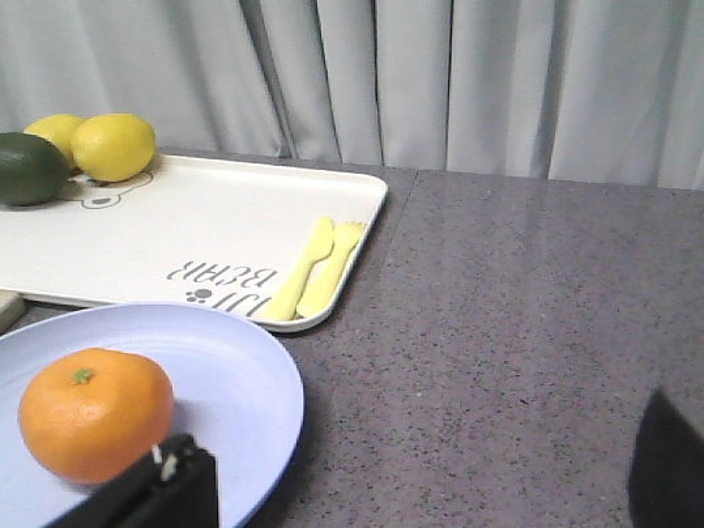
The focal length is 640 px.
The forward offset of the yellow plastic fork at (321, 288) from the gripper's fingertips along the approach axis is 0.37 m.
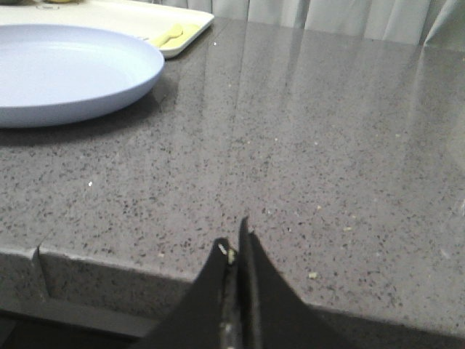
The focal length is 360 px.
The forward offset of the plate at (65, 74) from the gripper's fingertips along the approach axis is 0.28 m.
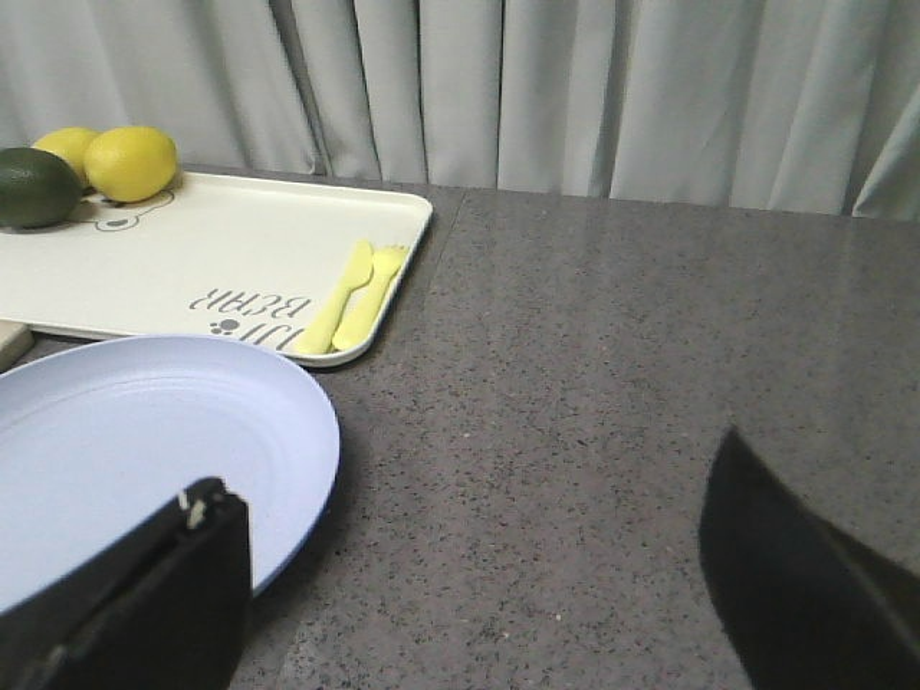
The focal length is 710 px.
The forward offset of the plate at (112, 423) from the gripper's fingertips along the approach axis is 0.27 m.
